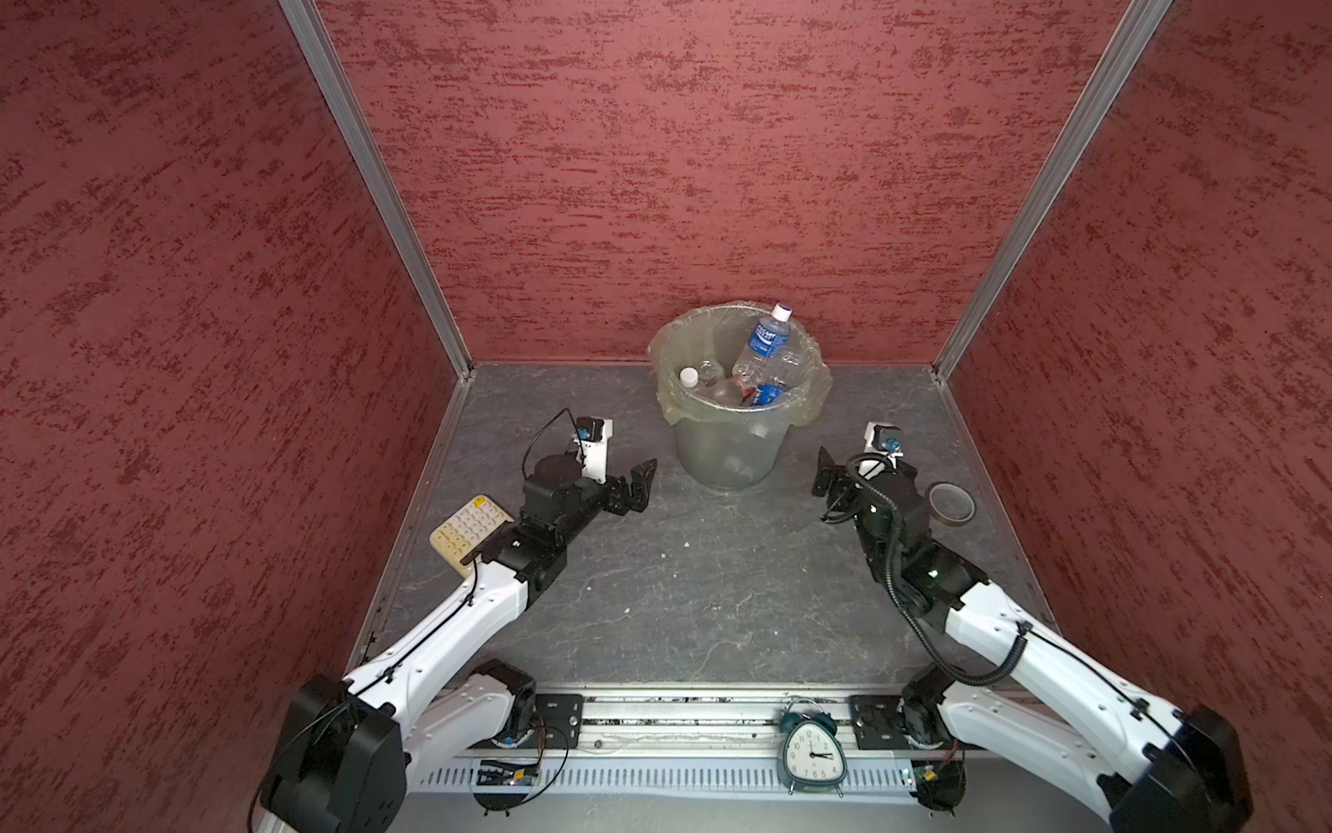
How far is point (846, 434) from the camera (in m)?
1.11
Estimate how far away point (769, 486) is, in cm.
102.9
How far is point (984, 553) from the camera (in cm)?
94.1
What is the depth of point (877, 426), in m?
0.67
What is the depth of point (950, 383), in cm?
127.3
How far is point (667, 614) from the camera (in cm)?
86.9
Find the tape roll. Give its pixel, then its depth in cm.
(950, 503), 100.3 cm
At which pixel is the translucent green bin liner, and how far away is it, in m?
(733, 359), 0.972 m
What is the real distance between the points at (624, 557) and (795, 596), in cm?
31.6
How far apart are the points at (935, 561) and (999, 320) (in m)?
0.71
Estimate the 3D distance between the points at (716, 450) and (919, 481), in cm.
43.5
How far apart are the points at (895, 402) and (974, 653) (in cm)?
71.6
